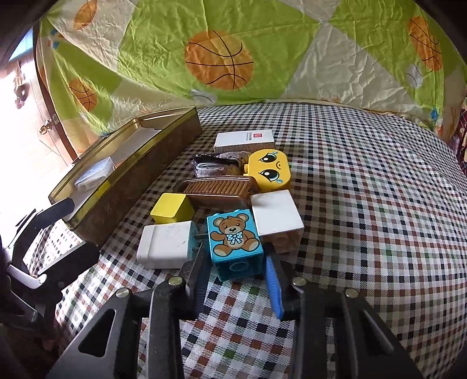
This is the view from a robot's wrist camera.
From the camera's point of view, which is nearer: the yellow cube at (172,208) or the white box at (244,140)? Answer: The yellow cube
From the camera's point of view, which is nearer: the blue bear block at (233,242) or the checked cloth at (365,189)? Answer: The blue bear block
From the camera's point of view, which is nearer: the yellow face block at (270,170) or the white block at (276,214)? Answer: The white block
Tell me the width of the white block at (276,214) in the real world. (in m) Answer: 0.031 m
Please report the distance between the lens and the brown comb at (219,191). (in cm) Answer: 14.5 cm
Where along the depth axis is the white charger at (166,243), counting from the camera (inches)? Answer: 5.1 in
